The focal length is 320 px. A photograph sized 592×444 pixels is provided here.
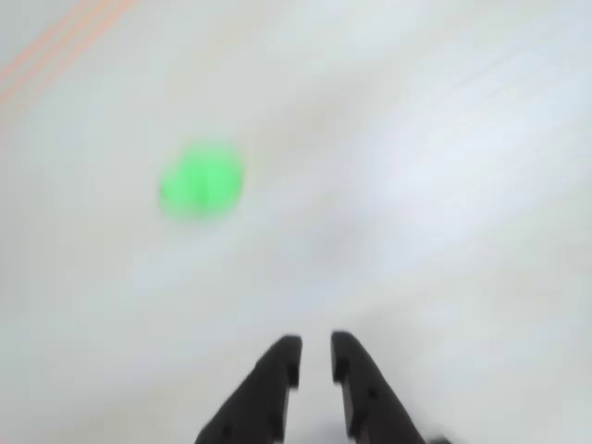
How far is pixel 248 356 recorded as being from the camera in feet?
0.830

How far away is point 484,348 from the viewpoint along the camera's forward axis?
8.52 inches

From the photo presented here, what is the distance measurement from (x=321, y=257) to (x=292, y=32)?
185mm

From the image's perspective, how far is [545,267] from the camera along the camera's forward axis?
212 millimetres

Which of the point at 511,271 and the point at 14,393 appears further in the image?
the point at 14,393

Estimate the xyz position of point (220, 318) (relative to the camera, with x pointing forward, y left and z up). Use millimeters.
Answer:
(260, 40, -61)

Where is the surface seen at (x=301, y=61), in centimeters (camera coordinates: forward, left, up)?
(26.0, -2.5, 14.7)

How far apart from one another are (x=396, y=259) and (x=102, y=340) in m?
0.251

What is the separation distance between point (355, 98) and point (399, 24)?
0.213ft

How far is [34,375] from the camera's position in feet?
0.945

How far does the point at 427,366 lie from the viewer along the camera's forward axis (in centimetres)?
22.7

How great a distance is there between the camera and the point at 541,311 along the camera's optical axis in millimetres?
210

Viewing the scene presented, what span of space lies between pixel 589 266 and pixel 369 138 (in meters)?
0.168

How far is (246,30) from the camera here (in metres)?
0.273

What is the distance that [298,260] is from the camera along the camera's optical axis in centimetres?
25.2

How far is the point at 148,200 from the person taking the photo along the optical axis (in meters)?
0.279

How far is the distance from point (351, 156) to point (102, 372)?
27.1 cm

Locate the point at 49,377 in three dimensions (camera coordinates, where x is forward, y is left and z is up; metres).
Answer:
(0.284, 0.195, -0.119)

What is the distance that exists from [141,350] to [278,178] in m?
0.182

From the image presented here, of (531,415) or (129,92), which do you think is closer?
(531,415)
